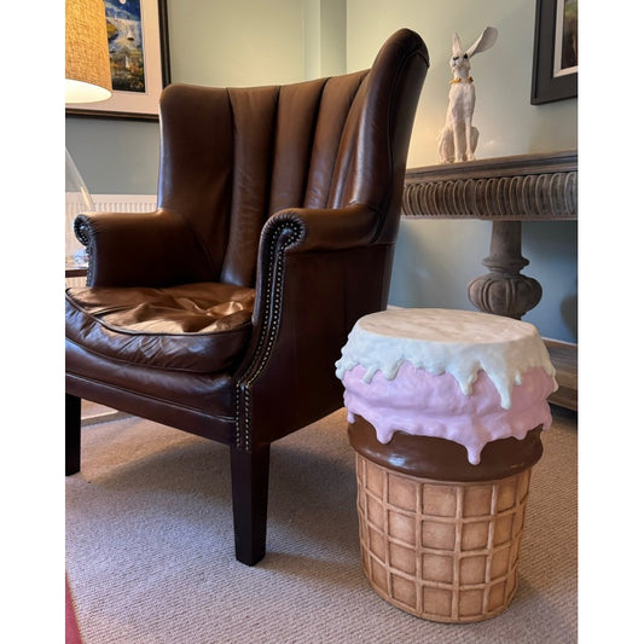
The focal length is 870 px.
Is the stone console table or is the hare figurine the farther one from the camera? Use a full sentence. Looking at the stone console table and the hare figurine, the one further back is the hare figurine.
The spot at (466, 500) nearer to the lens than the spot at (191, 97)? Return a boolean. True
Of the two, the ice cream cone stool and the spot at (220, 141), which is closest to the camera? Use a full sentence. Of the ice cream cone stool and the spot at (220, 141), nearest the camera position is the ice cream cone stool.
